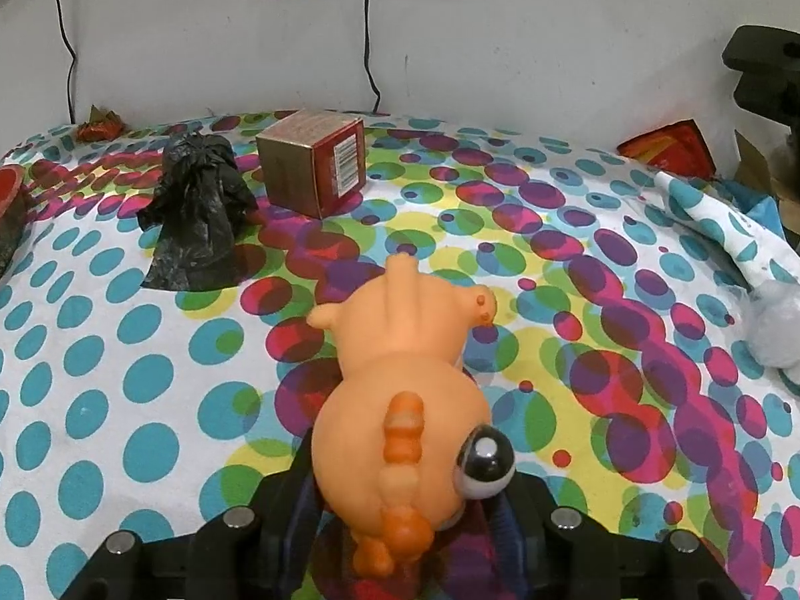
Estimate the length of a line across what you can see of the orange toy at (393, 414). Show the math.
True size ≈ 4.1 cm
Edge pixels: (315, 424), (487, 403)
Size in the image = √((487 - 315)² + (424 - 403)²) = 173 px
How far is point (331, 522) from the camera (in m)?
0.114
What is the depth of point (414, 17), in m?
0.241
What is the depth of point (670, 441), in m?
0.128
